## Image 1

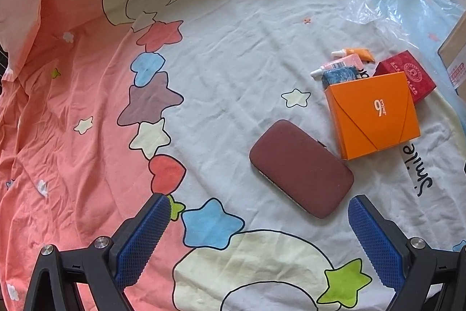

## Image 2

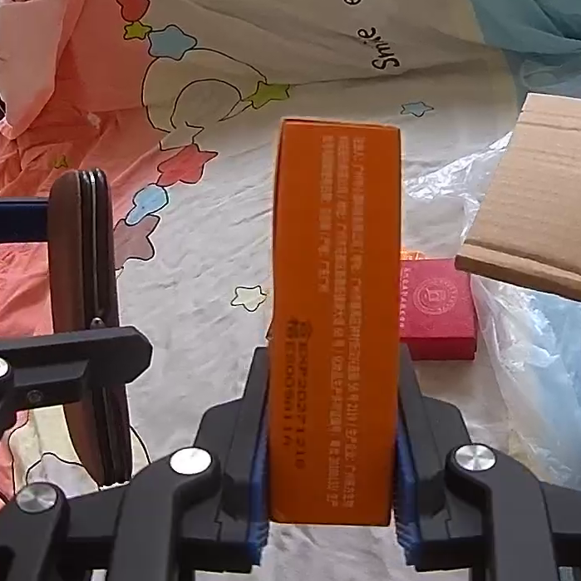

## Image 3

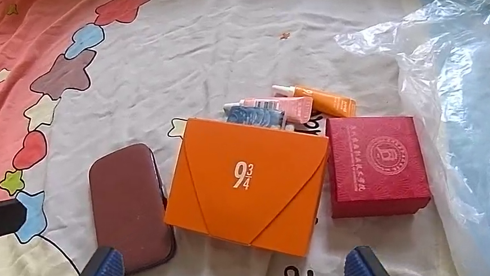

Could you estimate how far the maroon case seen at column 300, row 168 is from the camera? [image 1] 21.7 cm.
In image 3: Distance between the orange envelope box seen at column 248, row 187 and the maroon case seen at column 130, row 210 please 9.8 cm.
